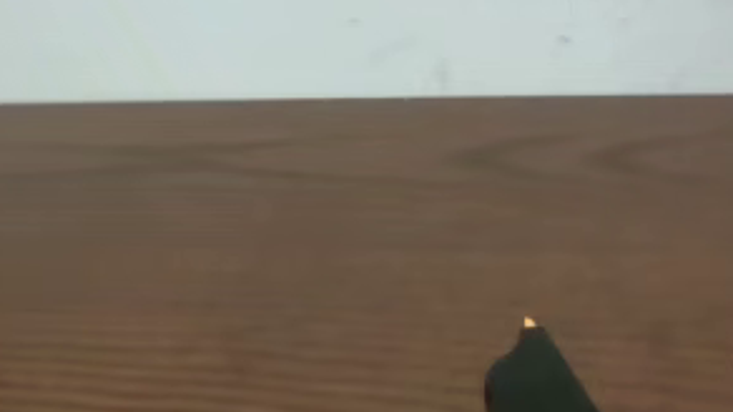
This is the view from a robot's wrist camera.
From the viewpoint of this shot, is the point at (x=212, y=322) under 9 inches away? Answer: No
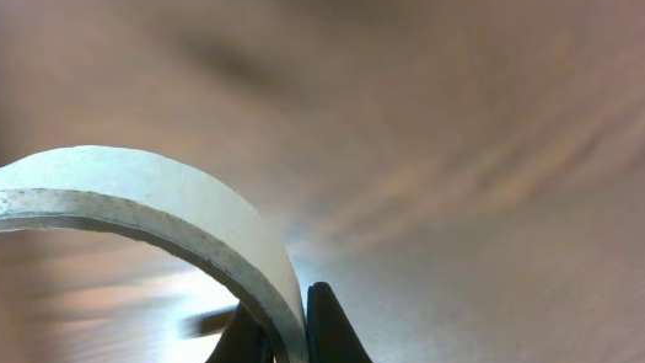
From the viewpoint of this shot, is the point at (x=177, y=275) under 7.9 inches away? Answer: No
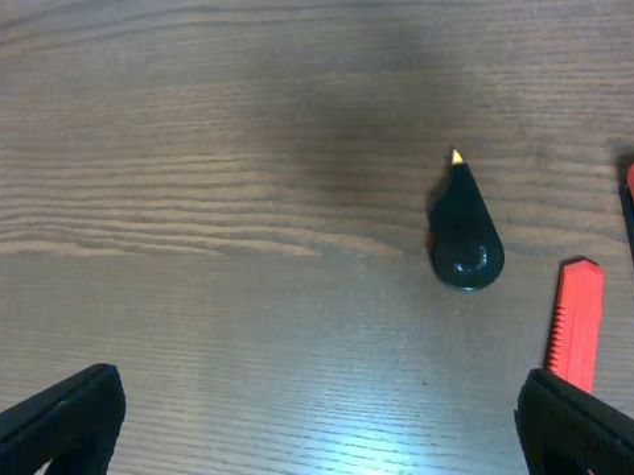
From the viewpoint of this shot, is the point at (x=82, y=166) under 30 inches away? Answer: Yes
